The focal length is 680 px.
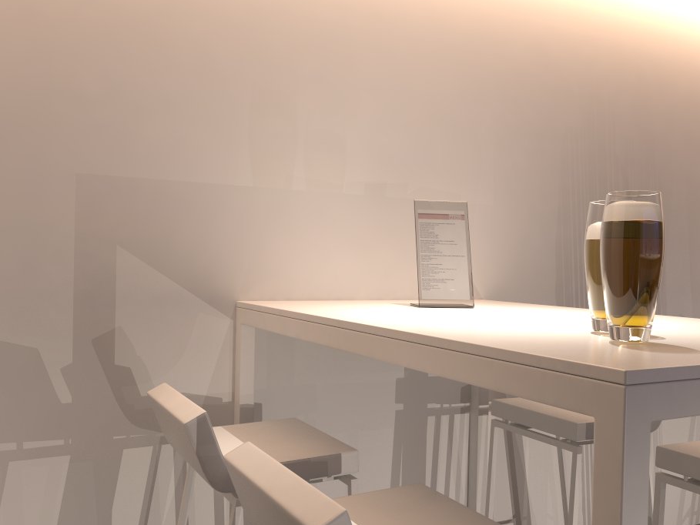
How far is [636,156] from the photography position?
10.0 feet

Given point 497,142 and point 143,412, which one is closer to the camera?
point 143,412

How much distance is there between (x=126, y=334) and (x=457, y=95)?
147 cm

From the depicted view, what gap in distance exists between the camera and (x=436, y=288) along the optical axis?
2.07 metres

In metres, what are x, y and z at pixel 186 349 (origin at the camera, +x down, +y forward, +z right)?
(0.27, 2.10, -0.50)

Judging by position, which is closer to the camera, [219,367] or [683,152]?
[219,367]

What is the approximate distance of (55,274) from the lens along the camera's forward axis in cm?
192

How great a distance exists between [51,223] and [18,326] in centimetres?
30

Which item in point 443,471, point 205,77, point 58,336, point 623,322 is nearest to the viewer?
point 623,322

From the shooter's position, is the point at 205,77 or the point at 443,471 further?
the point at 443,471

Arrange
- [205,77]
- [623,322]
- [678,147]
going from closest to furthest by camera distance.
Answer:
1. [623,322]
2. [205,77]
3. [678,147]

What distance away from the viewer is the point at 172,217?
6.82ft

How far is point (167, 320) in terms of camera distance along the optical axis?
2.07 meters

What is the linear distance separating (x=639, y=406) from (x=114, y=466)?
1611 millimetres

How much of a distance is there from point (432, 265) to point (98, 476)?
1169mm

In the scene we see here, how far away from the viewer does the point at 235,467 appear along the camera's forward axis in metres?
1.19

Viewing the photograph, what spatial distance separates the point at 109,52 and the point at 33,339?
85 centimetres

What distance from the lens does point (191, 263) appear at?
2.11m

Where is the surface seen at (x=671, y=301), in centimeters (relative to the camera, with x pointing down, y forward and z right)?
(18, 317, 149)

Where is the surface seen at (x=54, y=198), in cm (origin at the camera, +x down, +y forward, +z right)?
(-18, 192, -83)

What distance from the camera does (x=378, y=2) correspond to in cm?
242

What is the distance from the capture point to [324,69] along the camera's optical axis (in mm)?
2319

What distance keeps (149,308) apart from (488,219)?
4.37 ft
